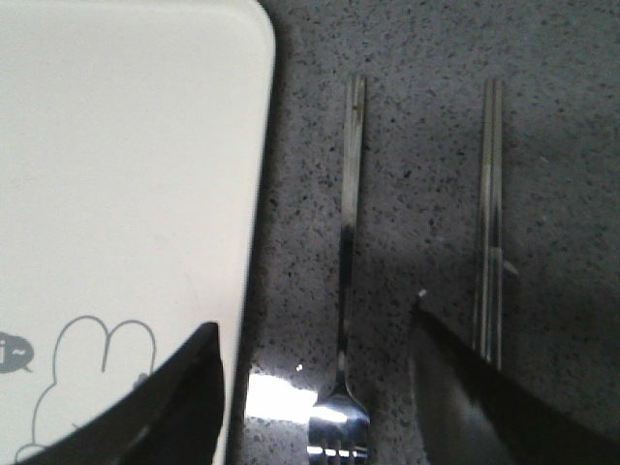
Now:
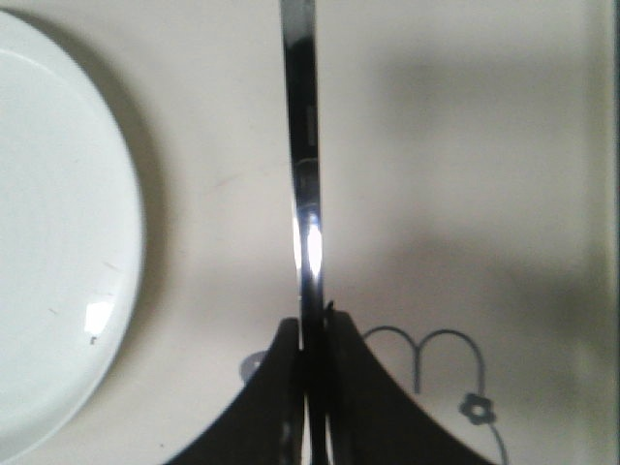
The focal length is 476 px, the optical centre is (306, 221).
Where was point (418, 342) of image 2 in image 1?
[110, 329]
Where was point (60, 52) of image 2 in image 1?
out of view
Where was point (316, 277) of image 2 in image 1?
moved
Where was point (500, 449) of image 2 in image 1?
hidden
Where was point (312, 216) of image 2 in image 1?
moved
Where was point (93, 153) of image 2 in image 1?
out of view
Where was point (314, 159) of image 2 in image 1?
moved
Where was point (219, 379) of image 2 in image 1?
out of view
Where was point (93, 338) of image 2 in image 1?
out of view
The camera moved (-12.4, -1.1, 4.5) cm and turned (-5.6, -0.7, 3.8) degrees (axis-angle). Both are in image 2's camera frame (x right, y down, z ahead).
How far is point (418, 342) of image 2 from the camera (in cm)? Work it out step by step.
Same point in image 1: (110, 329)
Lens distortion: small
With the camera's turn undone = (110, 329) rotated by (5.6, 0.7, -3.8) degrees = (126, 293)
Shift in x = 126 - 418 = -292 px
Pixels from centre = 126 - 306 = -180 px
Depth = (focal length * move right - pixels from centre * move ahead) / shift = (476 * (-12.4) - (-180) * 4.5) / (-292) = (-5902.4 - (-810)) / (-292) = -5092.4 / (-292) = 17.4 cm
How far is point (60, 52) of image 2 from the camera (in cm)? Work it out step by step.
Same point in image 1: out of view, so can't triangulate
Depth by eye: about 17.3 cm
